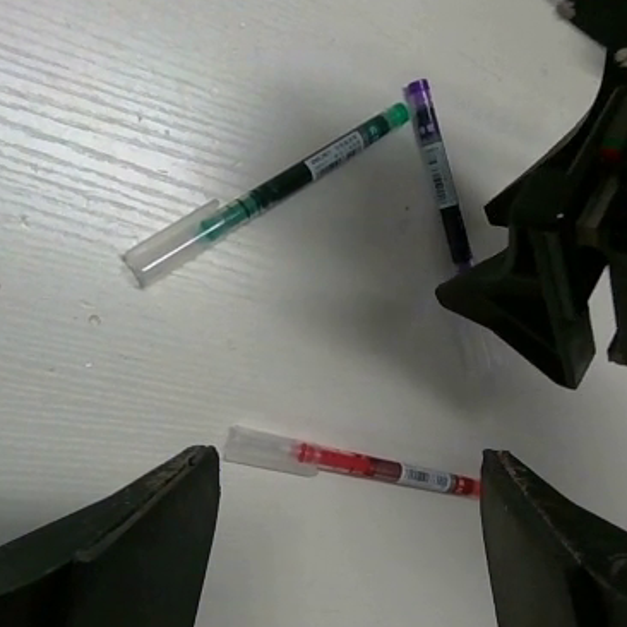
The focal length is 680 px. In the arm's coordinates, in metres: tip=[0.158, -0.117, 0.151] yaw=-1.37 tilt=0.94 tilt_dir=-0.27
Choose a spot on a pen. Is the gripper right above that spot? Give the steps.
Pen: pixel (256, 449)
Where the gripper would land: (173, 406)
Error right in the image ≈ 0.035 m
Error up in the image ≈ -0.021 m
Image right, in the arm's axes = (cos(yaw), sin(yaw)) = (cos(-1.37), sin(-1.37)) = (0.199, -0.980)
Image up, in the arm's axes = (-sin(yaw), cos(yaw)) = (0.980, 0.199)
Move = error right · image right + error up · image up = 0.035 · (0.199, -0.980) + (-0.021) · (0.980, 0.199) = (-0.014, -0.038) m
Target = tip + move = (0.158, -0.117) + (-0.014, -0.038) = (0.144, -0.155) m
Length of the move = √((-0.014)² + (-0.038)²) = 0.040 m
Lined up (within 0.02 m)? 0.040 ≥ 0.02, so no
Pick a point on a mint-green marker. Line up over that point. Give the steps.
Mint-green marker: pixel (209, 223)
Where the gripper would land: (173, 406)
Error right in the image ≈ 0.016 m
Error up in the image ≈ 0.072 m
Image right, in the arm's axes = (cos(yaw), sin(yaw)) = (cos(-1.37), sin(-1.37)) = (0.199, -0.980)
Image up, in the arm's axes = (-sin(yaw), cos(yaw)) = (0.980, 0.199)
Move = error right · image right + error up · image up = 0.016 · (0.199, -0.980) + 0.072 · (0.980, 0.199) = (0.074, -0.001) m
Target = tip + move = (0.158, -0.117) + (0.074, -0.001) = (0.232, -0.118) m
Length of the move = √(0.074² + (-0.001)²) = 0.074 m
Lined up already (within 0.02 m)? 0.074 ≥ 0.02, so no
